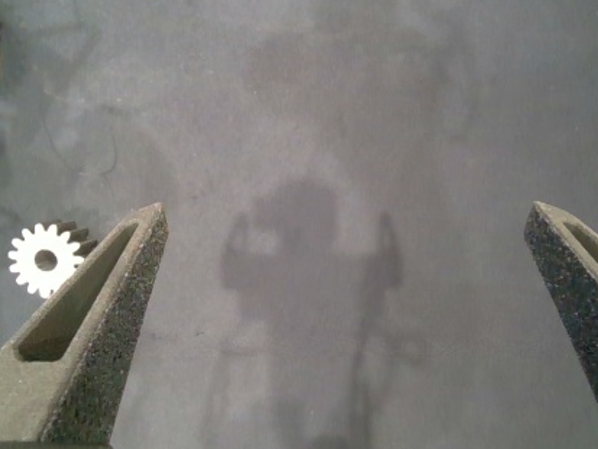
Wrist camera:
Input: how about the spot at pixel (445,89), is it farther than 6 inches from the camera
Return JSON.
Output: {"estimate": true}
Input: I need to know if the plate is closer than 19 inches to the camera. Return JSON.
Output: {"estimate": null}
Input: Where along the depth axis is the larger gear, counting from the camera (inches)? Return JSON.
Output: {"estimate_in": 12.8}
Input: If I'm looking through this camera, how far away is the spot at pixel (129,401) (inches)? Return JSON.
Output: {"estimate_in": 14.1}
